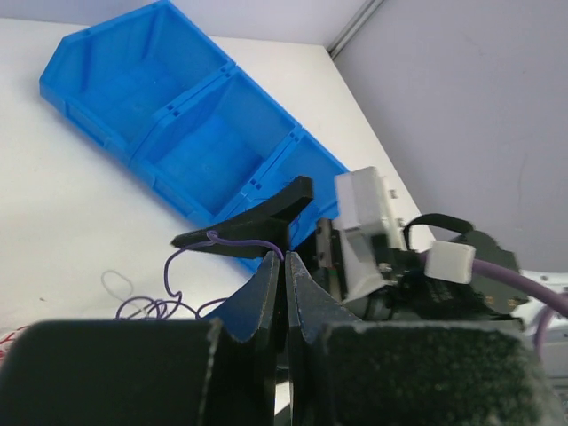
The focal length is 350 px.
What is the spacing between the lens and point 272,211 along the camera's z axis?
259mm

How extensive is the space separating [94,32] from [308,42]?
61.1cm

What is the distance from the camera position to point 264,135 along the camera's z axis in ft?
2.104

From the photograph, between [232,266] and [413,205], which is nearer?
[232,266]

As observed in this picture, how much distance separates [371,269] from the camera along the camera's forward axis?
19.4 cm

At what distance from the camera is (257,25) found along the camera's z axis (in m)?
0.782

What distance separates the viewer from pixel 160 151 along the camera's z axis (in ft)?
1.709

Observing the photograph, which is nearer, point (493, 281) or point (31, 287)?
point (493, 281)

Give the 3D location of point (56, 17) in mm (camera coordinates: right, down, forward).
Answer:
(-368, -322, 551)

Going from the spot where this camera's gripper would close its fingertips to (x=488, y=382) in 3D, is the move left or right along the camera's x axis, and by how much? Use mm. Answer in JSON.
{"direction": "right", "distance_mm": 19}

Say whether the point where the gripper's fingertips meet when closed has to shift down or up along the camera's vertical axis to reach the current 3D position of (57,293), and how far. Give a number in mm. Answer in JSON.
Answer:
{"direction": "down", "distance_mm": 73}

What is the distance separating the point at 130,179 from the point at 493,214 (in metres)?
0.791

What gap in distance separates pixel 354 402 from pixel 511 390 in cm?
1.3

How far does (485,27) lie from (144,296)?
0.847 meters

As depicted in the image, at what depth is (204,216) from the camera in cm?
50.1

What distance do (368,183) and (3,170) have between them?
0.473 m

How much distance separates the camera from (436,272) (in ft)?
0.713

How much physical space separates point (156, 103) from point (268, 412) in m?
0.614

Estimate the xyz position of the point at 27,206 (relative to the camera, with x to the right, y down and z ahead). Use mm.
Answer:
(-326, -15, 434)

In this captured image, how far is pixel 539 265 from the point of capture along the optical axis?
785mm

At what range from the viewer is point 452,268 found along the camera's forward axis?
0.210 meters

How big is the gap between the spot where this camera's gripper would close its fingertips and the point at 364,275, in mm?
66

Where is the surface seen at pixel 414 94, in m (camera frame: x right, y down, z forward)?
(0.327, -0.317, 0.885)

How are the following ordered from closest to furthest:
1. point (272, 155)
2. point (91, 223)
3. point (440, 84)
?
1. point (91, 223)
2. point (272, 155)
3. point (440, 84)

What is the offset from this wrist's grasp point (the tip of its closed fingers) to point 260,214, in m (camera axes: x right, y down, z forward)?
(-0.018, -0.020, 0.115)

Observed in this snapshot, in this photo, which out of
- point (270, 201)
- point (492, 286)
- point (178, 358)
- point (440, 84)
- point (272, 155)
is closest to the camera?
point (178, 358)

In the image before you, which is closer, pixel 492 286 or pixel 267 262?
pixel 267 262
